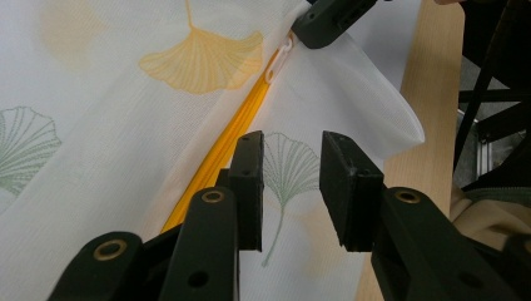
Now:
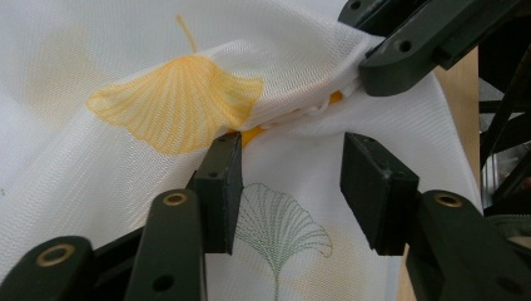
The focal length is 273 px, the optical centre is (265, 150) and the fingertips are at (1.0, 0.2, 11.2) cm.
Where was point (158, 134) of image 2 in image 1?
[190, 83]
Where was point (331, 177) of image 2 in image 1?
[319, 123]
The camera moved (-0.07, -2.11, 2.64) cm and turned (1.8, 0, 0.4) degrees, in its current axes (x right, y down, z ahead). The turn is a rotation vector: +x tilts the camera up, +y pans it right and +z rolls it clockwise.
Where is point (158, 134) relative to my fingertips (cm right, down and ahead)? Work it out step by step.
Match in image 1: (190, 83)
Lens distortion: small
Without the rotation = (190, 83) rotated by (-1.8, 0, -0.4) degrees = (190, 93)
Shift in y = 93 - 134 = -41 px
Pixels from centre = 93 - 150 = -57 px
Depth = (focal length · move down - pixels from centre · move ahead) / shift = (273 · (-2.11) - (-57) · 2.64) / (-41) = (-576.03 - (-150.48)) / (-41) = -425.55 / (-41) = 10.4 cm
Right of the camera = (x - centre x) · depth / focal length = (158 - 265) · 10.4 / 273 = -4.1 cm
Down from the camera = (y - centre y) · depth / focal length = (134 - 150) · 10.4 / 273 = -0.6 cm
From the fingertips = (right, down, depth) - fingertips = (-4.1, -0.6, 10.4) - (1.0, 0.2, 11.2) = (-5.1, -0.8, -0.8) cm
Is that point where the fingertips would close? no
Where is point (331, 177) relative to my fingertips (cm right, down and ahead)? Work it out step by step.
Match in image 1: (319, 123)
Lens distortion: small
Without the rotation = (319, 123) rotated by (-1.8, 0, -0.4) degrees = (319, 131)
Shift in y = 131 - 177 = -46 px
Pixels from centre = 131 - 150 = -19 px
Depth = (focal length · move down - pixels from centre · move ahead) / shift = (273 · (-2.11) - (-19) · 2.64) / (-46) = (-576.03 - (-50.16)) / (-46) = -525.87 / (-46) = 11.4 cm
Right of the camera = (x - centre x) · depth / focal length = (331 - 265) · 11.4 / 273 = 2.8 cm
Down from the camera = (y - centre y) · depth / focal length = (177 - 150) · 11.4 / 273 = 1.1 cm
From the fingertips = (right, down, depth) - fingertips = (2.8, 1.1, 11.4) - (1.0, 0.2, 11.2) = (1.8, 0.9, 0.2) cm
Is that point where the fingertips would close? yes
